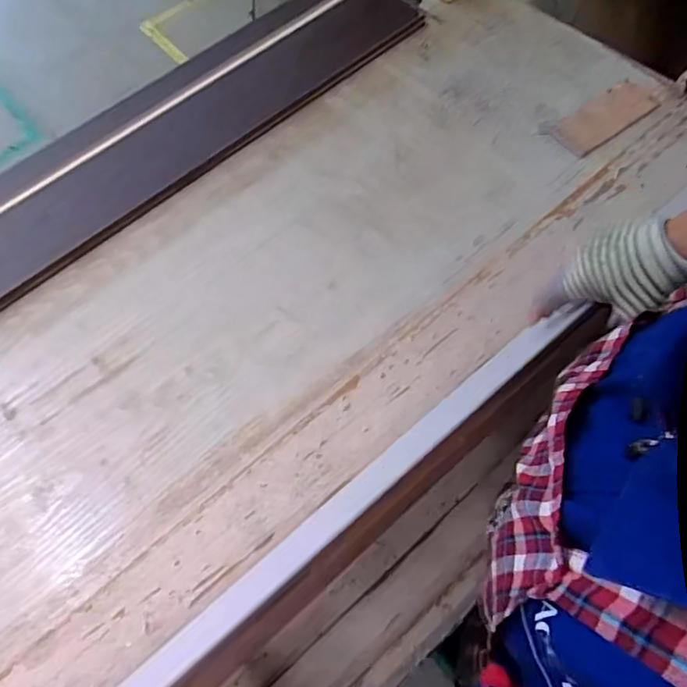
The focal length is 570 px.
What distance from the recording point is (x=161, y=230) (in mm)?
855

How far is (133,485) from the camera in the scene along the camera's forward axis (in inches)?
26.69

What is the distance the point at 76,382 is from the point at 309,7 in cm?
88.8

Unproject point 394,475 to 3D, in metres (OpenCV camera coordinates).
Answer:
(0.059, 0.152, 0.660)

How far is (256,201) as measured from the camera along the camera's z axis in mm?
884

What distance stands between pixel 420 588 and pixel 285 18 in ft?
3.557

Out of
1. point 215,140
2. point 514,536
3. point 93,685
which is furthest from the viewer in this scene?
point 215,140

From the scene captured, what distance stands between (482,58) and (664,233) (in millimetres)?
744

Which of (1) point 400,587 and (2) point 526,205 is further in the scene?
(2) point 526,205

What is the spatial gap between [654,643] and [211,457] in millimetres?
540

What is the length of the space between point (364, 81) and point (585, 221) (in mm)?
462

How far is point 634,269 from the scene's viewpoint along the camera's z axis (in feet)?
1.536

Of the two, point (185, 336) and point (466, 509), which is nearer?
point (466, 509)

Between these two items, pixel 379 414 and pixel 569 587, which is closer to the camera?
pixel 569 587

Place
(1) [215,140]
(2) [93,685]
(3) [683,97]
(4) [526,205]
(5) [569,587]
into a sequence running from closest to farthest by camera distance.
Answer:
1. (5) [569,587]
2. (2) [93,685]
3. (4) [526,205]
4. (3) [683,97]
5. (1) [215,140]

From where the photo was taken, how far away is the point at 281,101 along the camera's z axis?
3.524 feet

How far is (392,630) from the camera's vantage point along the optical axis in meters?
0.572

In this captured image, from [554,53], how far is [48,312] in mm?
948

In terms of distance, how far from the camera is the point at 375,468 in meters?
0.662

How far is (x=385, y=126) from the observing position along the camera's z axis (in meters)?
0.927

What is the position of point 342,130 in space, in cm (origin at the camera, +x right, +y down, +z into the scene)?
(-0.2, -34.3, 92.0)

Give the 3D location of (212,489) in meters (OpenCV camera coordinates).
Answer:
(-0.150, 0.168, 0.654)

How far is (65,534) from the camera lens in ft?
2.155
